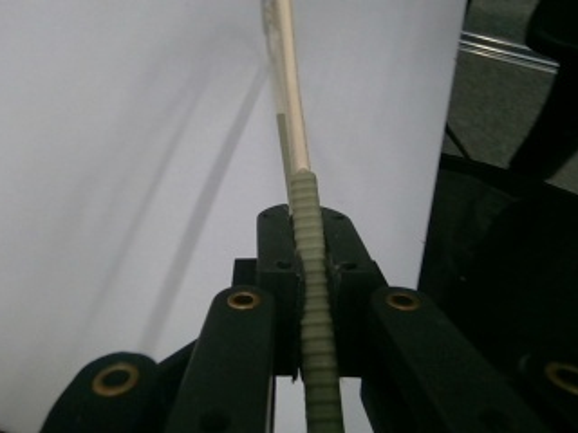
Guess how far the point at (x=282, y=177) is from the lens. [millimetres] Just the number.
331

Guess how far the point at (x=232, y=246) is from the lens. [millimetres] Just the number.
305

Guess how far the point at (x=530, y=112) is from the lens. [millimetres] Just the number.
1080

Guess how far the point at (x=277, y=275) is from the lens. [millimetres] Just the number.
80

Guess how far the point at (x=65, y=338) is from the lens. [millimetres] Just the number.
270

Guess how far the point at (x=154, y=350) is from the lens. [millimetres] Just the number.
272

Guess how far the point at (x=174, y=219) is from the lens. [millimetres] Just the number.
310

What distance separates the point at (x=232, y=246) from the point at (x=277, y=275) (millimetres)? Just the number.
229

